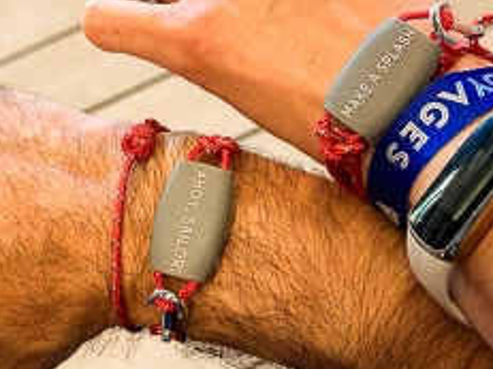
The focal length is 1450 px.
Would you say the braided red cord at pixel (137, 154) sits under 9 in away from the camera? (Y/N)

N

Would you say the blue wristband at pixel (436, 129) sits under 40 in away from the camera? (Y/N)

Y

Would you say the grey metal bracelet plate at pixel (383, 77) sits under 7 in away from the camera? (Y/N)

N

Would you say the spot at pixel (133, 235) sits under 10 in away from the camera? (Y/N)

N

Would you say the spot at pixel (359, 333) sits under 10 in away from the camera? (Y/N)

N

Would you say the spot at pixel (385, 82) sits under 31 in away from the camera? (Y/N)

Y

